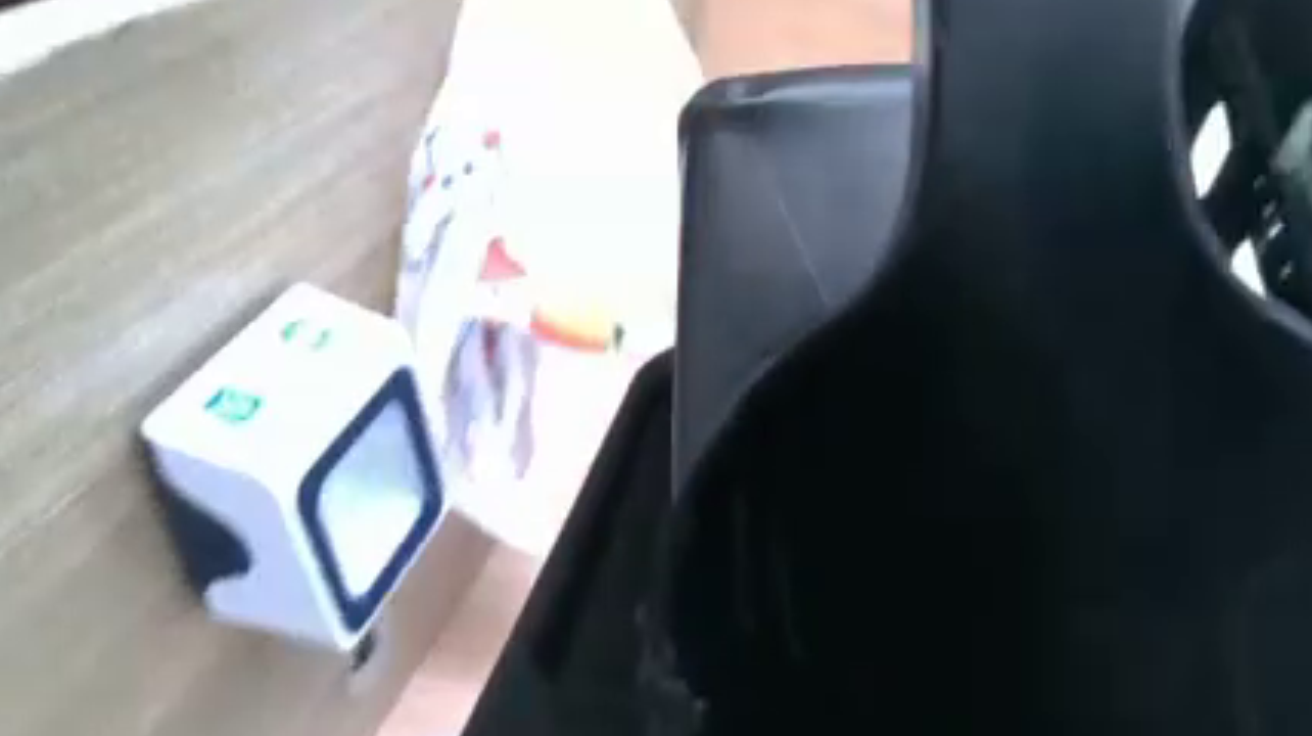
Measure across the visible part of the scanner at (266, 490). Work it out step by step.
Actual size ≈ 10.4 cm
Endpoints: (172, 523), (430, 434)
Size in pixels = √((430 - 172)² + (523 - 434)²) = 273 px
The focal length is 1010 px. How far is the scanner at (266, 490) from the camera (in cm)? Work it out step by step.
Distance from the camera = focal length · actual size / size in pixels = 1010 · 10.4 / 273 = 38.5 cm
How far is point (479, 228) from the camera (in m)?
0.463
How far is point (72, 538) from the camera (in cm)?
33.1
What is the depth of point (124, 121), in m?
0.300
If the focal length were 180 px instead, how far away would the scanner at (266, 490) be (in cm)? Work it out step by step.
Distance from the camera = focal length · actual size / size in pixels = 180 · 10.4 / 273 = 6.9 cm
